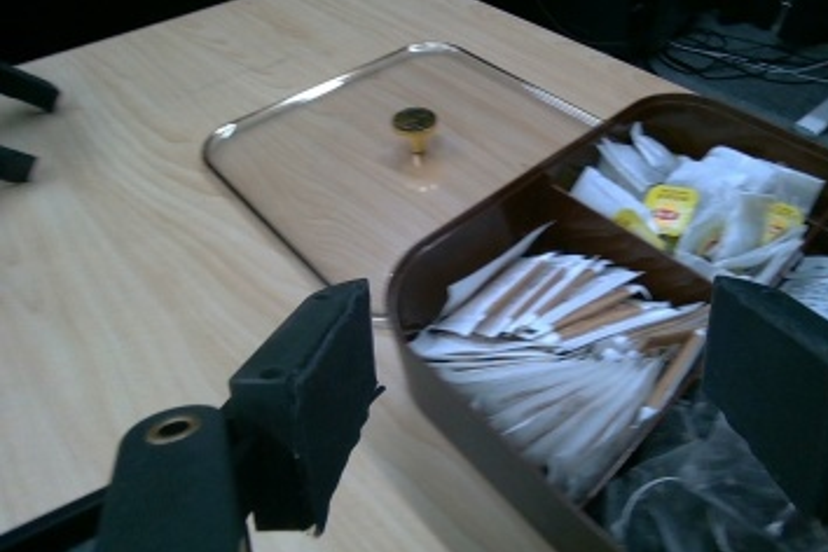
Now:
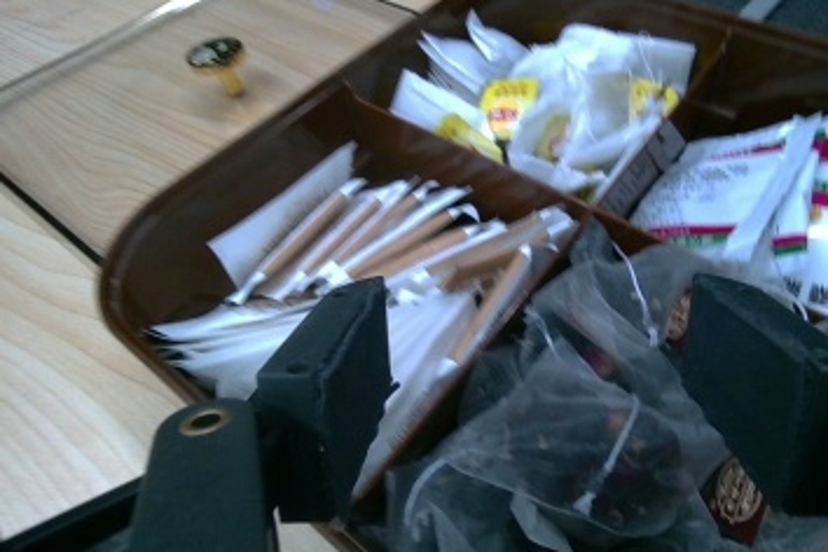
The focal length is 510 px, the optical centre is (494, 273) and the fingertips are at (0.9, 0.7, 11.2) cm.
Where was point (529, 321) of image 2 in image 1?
[705, 388]
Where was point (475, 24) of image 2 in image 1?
[639, 133]
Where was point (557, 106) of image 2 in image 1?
[717, 217]
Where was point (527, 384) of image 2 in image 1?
[715, 436]
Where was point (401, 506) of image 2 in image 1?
[619, 509]
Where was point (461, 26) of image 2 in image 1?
[627, 134]
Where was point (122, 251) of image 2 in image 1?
[395, 284]
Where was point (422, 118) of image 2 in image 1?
[603, 208]
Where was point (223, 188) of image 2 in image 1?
[455, 243]
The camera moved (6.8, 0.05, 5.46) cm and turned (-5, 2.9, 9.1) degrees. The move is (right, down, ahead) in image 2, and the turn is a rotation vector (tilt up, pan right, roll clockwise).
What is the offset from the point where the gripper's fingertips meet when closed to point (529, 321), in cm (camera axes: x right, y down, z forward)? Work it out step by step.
In image 1: (705, 388)
Lens distortion: small
Corrected for the turn = (705, 388) rotated by (5, -2.9, -9.1) degrees = (684, 309)
Shift in x = 684 - 529 = 155 px
Pixels from centre = 684 - 494 = 190 px
Depth = (focal length * move right - pixels from centre * move ahead) / shift = (510 * 6.8 - 190 * 5.46) / 155 = (3468 - 1037.4) / 155 = 2430.6 / 155 = 15.7 cm
Right of the camera = (x - centre x) * depth / focal length = (529 - 494) * 15.7 / 510 = 1.1 cm
Down from the camera = (y - centre y) * depth / focal length = (321 - 273) * 15.7 / 510 = 1.5 cm
From the fingertips = (right, down, depth) - fingertips = (1.1, 1.5, 15.7) - (0.9, 0.7, 11.2) = (0.2, 0.8, 4.5) cm
Between the fingers? no
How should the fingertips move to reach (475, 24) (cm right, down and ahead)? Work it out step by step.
In image 1: (639, 133)
Lens distortion: small
Corrected for the turn = (639, 133) rotated by (5, -2.9, -9.1) degrees = (588, 66)
Shift in x = 588 - 475 = 113 px
Pixels from centre = 588 - 494 = 94 px
Depth = (focal length * move right - pixels from centre * move ahead) / shift = (510 * 6.8 - 94 * 5.46) / 113 = (3468 - 513.24) / 113 = 2954.76 / 113 = 26.1 cm
Right of the camera = (x - centre x) * depth / focal length = (475 - 494) * 26.1 / 510 = -1.0 cm
Down from the camera = (y - centre y) * depth / focal length = (24 - 273) * 26.1 / 510 = -12.7 cm
From the fingertips = (right, down, depth) - fingertips = (-1.0, -12.7, 26.1) - (0.9, 0.7, 11.2) = (-1.9, -13.4, 14.9) cm
Between the fingers? no
